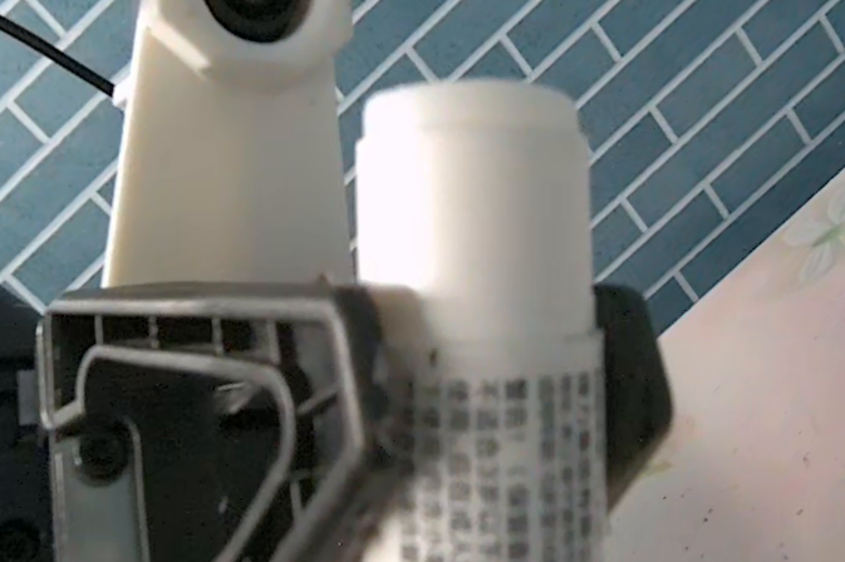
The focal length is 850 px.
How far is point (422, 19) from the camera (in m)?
0.663
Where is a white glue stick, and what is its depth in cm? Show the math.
Location: (477, 473)
Edges: (378, 541), (604, 541)
Size in the image = 604 − 378 = 226 px
Actual size ≈ 2.1 cm
Depth = focal length × actual size / size in the image = 850 × 2.1 / 226 = 7.9 cm
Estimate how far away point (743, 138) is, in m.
0.731
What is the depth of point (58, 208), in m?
0.654
